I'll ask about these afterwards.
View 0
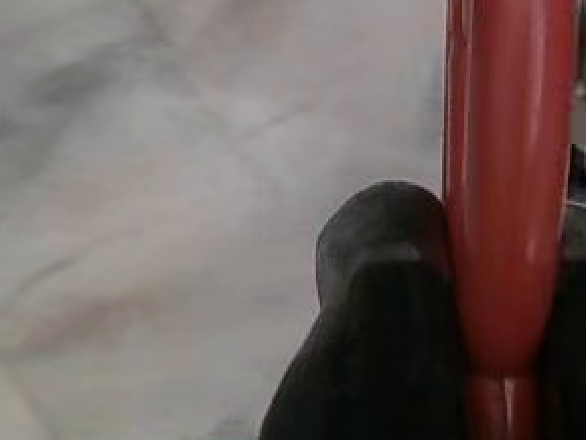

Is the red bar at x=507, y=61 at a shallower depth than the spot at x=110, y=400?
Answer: Yep.
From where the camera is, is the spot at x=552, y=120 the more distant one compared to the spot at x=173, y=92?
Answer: Nope.
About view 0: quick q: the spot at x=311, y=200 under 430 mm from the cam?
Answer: Nope.
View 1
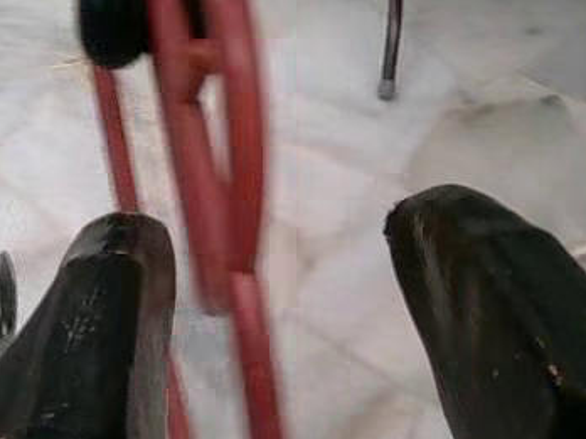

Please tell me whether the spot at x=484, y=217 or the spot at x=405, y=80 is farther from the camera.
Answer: The spot at x=405, y=80.
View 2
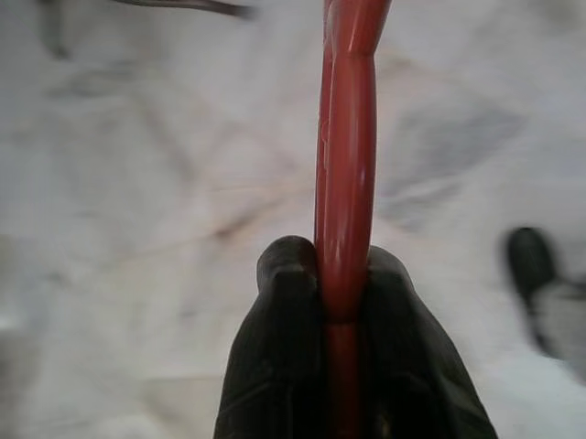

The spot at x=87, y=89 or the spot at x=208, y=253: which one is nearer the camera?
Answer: The spot at x=208, y=253.
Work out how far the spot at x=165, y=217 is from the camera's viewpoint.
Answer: 892 mm.
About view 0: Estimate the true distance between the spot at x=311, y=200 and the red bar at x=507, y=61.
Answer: 717 mm.
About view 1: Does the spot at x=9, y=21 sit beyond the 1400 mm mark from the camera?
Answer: Nope.
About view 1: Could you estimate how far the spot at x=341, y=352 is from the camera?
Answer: 866 mm.
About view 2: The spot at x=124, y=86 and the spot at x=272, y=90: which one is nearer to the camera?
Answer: The spot at x=272, y=90.
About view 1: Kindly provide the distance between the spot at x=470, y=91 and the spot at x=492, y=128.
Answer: 80 mm.
